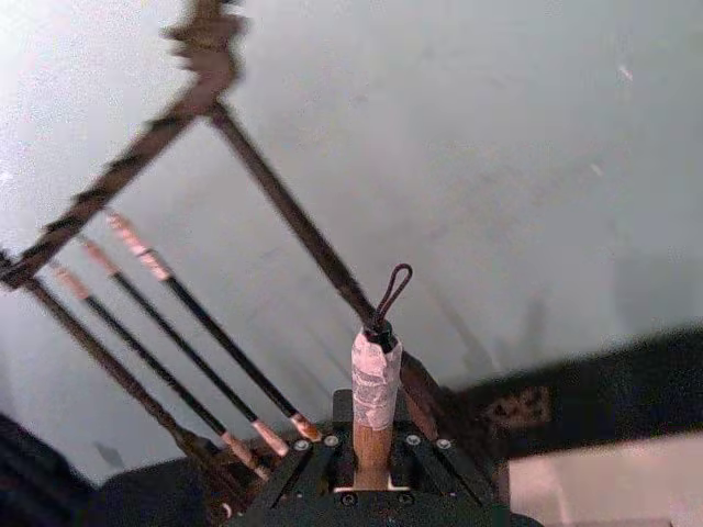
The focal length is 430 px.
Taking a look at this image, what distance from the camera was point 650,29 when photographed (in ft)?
0.82

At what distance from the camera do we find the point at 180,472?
67.3 centimetres

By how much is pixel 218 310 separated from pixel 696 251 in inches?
17.52

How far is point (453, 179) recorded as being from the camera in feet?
1.09

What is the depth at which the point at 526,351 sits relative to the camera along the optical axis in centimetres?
40.1

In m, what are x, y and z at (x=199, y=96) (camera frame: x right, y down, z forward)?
(-0.076, -0.086, 0.219)

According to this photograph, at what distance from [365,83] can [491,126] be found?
0.10 metres

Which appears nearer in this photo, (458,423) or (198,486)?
(458,423)

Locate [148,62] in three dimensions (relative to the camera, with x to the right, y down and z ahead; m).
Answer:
(-0.163, -0.164, 0.349)

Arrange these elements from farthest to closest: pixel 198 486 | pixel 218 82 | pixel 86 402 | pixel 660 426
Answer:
pixel 86 402
pixel 198 486
pixel 660 426
pixel 218 82

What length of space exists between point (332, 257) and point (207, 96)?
108 millimetres

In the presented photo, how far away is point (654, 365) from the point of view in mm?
335

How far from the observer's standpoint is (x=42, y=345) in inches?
25.50

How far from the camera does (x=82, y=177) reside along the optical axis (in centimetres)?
43.8

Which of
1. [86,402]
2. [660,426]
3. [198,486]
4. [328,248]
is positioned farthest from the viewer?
[86,402]

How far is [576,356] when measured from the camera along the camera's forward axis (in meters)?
0.39

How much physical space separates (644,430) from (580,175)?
0.18m

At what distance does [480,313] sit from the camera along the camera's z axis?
39.2 cm

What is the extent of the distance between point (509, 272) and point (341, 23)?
23.2 centimetres

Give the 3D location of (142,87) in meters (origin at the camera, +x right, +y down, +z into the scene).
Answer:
(-0.175, -0.150, 0.363)

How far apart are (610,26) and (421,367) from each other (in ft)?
0.78

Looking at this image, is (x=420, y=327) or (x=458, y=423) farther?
(x=420, y=327)

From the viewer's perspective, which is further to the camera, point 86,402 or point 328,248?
point 86,402
